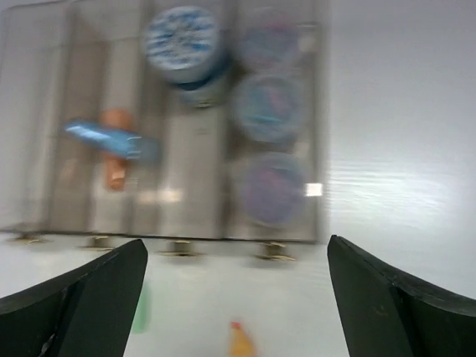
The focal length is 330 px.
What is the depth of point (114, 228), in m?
0.336
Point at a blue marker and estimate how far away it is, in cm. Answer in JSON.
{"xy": [126, 144], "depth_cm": 32.5}
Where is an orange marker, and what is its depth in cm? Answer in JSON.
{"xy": [241, 348], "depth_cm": 29.3}
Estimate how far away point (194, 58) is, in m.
0.275
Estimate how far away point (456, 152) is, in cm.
28.9
